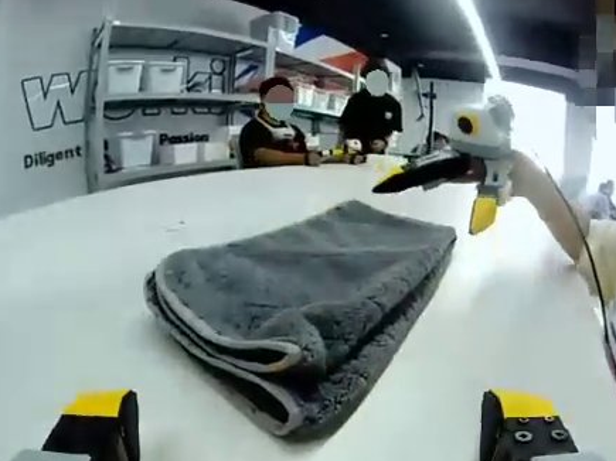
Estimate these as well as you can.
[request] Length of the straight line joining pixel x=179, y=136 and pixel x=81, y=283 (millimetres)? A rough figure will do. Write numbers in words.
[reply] two thousand seven hundred thirty-seven millimetres
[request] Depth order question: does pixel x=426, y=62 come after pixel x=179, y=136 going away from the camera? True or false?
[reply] true
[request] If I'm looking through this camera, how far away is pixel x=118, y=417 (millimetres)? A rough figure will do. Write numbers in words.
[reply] seventy millimetres
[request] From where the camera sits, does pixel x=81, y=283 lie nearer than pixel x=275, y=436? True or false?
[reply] false
